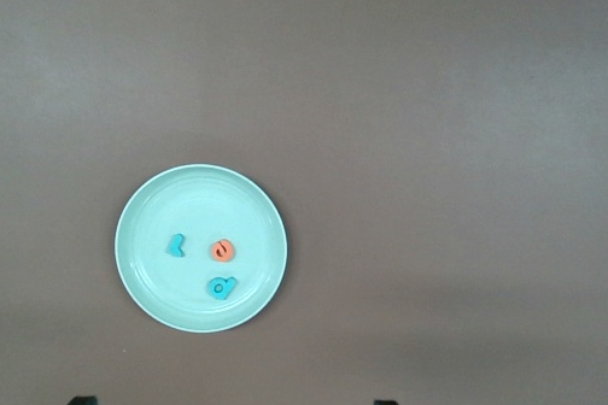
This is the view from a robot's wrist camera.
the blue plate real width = 19.8 centimetres
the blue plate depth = 56.4 centimetres
